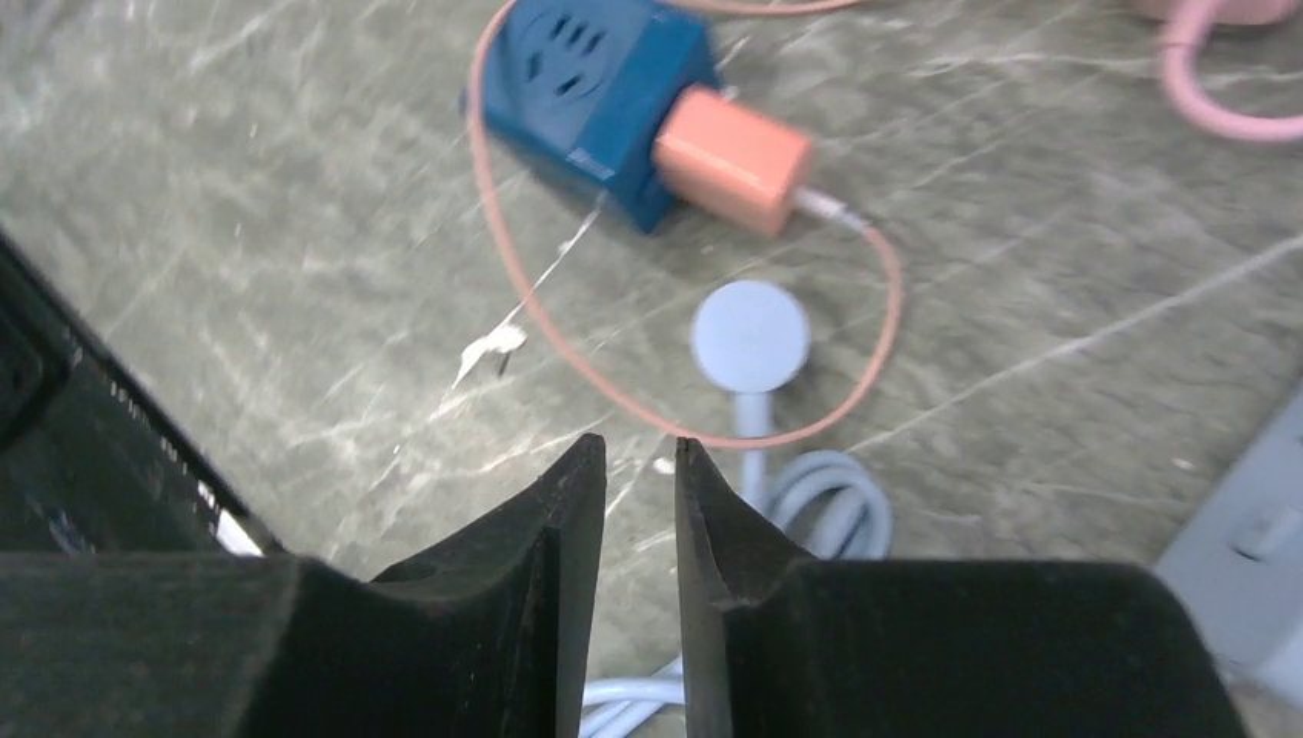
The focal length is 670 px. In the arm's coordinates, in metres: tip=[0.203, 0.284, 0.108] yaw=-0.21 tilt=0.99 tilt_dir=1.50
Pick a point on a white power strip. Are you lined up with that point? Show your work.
White power strip: at (1228, 568)
Going straight down, the gripper lands at: (705, 444)
Offset right in the picture ≈ 0.157 m
Offset up in the picture ≈ -0.036 m
Picture right, in the arm's axes = (cos(yaw), sin(yaw)) = (cos(-0.21), sin(-0.21)) = (0.978, -0.208)
Picture up, in the arm's axes = (-sin(yaw), cos(yaw)) = (0.208, 0.978)
Move = offset right × picture right + offset up × picture up = 0.157 × (0.978, -0.208) + (-0.036) × (0.208, 0.978) = (0.146, -0.068) m
Goal = tip + move = (0.203, 0.284) + (0.146, -0.068) = (0.349, 0.216) m
Length of the move = √(0.146² + (-0.068)²) = 0.161 m
Lined up (within 0.02 m)? 0.161 ≥ 0.02, so no
